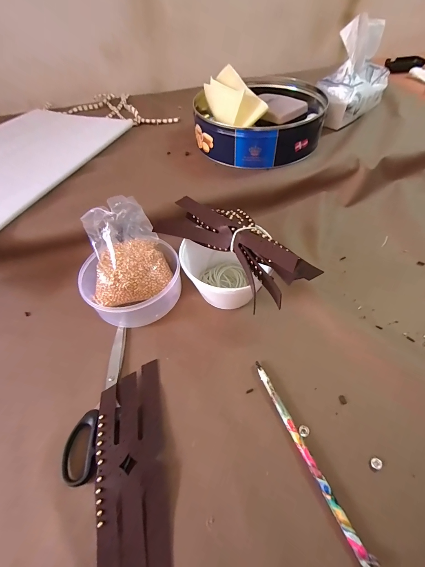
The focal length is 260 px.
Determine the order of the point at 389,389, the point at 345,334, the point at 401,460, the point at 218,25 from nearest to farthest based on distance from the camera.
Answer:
the point at 401,460
the point at 389,389
the point at 345,334
the point at 218,25

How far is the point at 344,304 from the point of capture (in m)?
0.376

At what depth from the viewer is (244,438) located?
0.950 ft

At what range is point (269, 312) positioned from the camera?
37.1 cm

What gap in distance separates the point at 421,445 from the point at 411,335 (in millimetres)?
134

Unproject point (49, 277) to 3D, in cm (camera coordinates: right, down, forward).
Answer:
(-27.3, -1.1, 43.3)

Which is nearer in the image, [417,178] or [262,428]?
[262,428]

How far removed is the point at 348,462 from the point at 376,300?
0.726 feet

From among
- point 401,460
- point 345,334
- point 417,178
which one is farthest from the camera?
point 417,178

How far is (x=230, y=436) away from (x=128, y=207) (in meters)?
0.331

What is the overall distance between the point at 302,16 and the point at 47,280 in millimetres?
1003

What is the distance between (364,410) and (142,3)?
37.90 inches

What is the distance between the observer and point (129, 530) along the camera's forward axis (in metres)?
0.246

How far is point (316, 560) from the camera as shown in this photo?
23.2cm

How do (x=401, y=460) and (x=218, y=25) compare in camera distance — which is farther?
(x=218, y=25)

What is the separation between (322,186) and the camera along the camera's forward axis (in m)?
0.493

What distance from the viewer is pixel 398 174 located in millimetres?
511

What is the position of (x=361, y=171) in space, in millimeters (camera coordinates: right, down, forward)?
(282, -212, 489)

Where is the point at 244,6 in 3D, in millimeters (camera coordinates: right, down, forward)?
(88, -761, 710)

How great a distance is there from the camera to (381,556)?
23.1cm

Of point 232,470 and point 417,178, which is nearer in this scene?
point 232,470

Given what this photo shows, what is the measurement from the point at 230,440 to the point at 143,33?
0.938 metres

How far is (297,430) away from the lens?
11.21 inches
